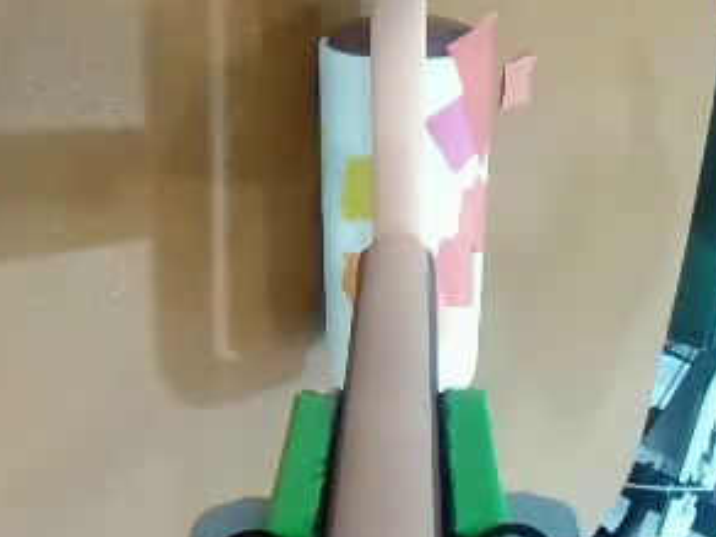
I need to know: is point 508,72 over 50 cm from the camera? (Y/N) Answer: N
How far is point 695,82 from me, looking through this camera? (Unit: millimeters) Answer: About 605 mm.
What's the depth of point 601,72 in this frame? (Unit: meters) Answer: Around 0.43 m.
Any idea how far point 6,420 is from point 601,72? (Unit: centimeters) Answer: My estimate is 35 cm.
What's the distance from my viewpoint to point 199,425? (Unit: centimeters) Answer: Roughly 24 cm from the viewpoint.
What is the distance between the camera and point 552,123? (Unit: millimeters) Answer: Estimated at 394 mm.
